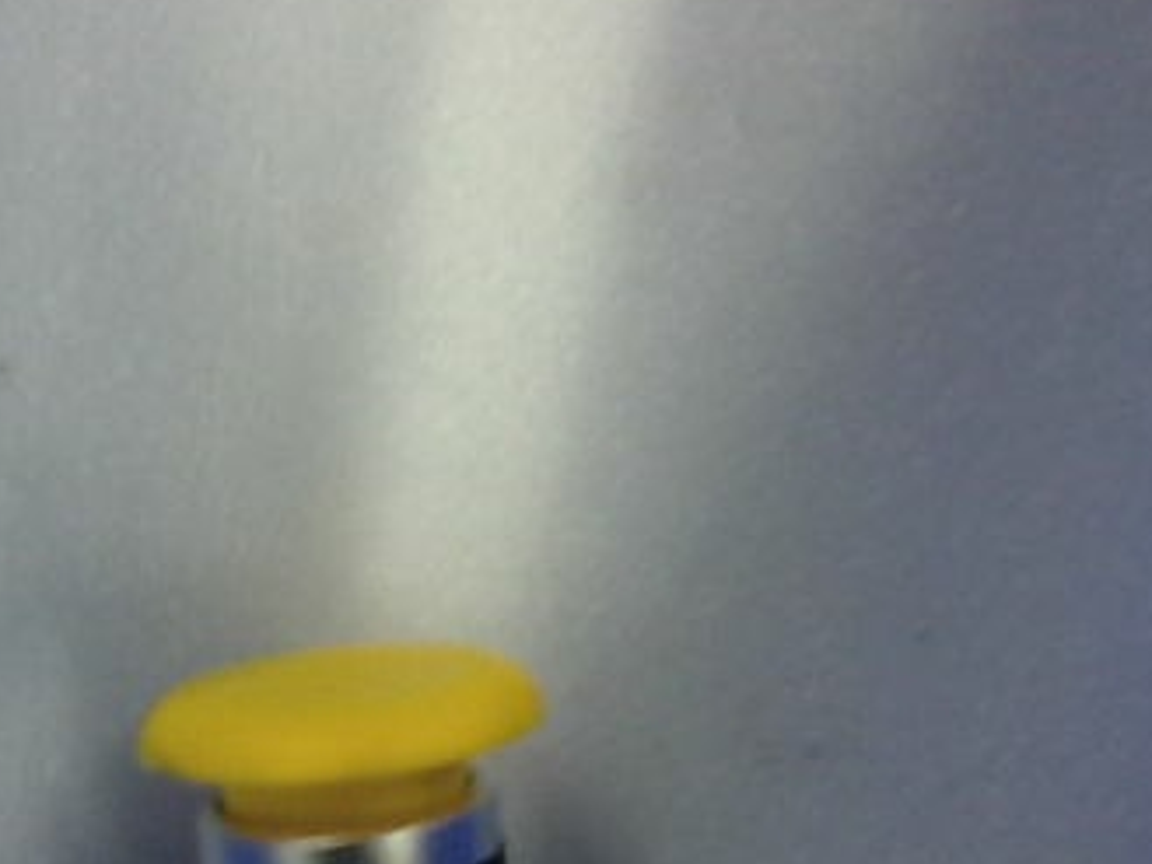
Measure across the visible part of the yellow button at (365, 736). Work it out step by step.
Physical size ≈ 3.9 cm
Opposite edges: (141, 754), (532, 724)
Size in the image = √((532 − 141)² + (754 − 724)²) = 392 px
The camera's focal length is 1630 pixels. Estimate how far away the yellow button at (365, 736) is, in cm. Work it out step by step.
Distance = focal length × physical size / size in the image = 1630 × 3.9 / 392 = 16.2 cm
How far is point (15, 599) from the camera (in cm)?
17.6
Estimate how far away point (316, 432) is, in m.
0.175
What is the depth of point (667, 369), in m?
0.175
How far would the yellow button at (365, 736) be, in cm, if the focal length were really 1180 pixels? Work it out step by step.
Distance = focal length × physical size / size in the image = 1180 × 3.9 / 392 = 11.7 cm
